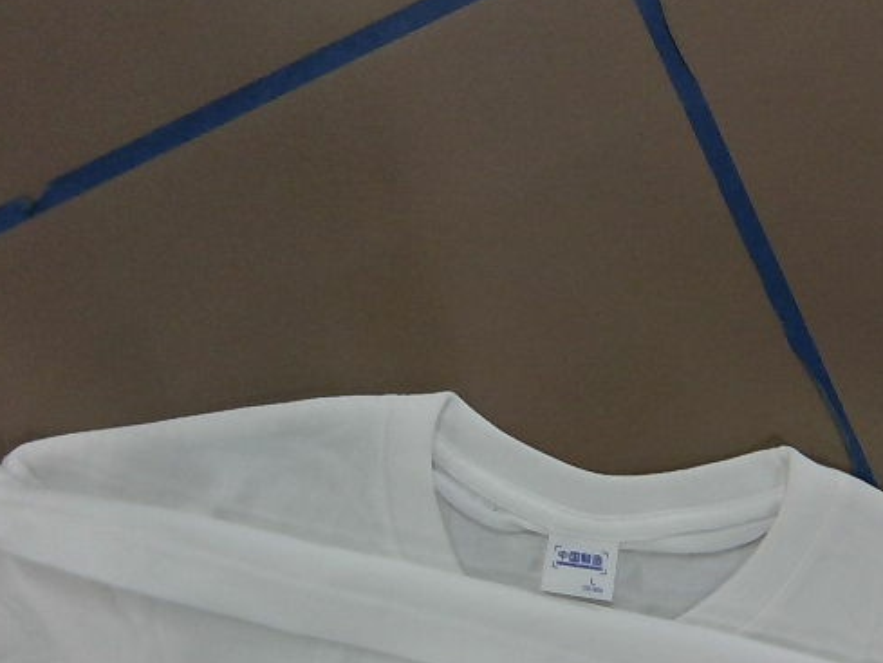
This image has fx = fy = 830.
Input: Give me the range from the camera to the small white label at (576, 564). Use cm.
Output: 35.4 cm
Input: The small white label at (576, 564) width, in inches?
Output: 1.2 in
